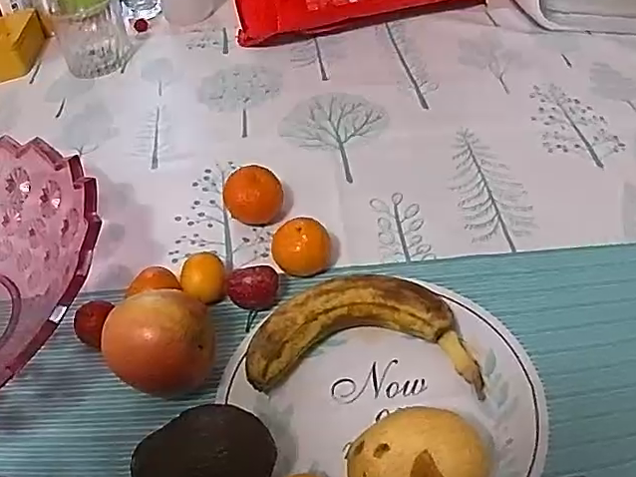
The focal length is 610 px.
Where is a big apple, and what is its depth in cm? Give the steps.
Position in the image: (155, 342)
Edges: (101, 341), (215, 341)
Apparent size = 215 − 101 = 114 px
Actual size ≈ 6.8 cm
Distance from the camera = focal length × actual size ÷ apparent size = 610 × 6.8 ÷ 114 = 36.4 cm
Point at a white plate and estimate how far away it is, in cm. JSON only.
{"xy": [513, 405], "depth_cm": 35.3}
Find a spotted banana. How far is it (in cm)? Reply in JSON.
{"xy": [354, 320], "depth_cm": 38.4}
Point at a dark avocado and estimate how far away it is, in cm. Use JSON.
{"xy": [204, 455], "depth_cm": 30.6}
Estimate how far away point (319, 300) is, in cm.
37.7
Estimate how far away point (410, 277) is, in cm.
41.8
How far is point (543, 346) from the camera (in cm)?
37.5
